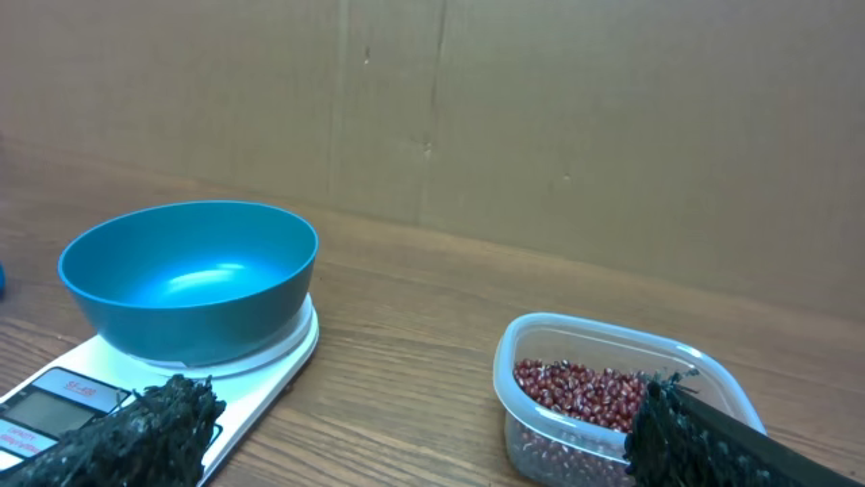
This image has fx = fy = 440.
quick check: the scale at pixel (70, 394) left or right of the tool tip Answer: left
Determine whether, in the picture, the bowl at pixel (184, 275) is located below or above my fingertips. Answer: above
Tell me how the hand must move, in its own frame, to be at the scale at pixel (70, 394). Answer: left by 237 mm, down by 139 mm, forward by 145 mm
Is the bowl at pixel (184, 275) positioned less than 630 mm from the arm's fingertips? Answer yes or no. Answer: yes
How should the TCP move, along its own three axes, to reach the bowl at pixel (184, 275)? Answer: left by 215 mm, down by 113 mm, forward by 260 mm
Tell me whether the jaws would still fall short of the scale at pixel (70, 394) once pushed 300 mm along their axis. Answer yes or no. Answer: no
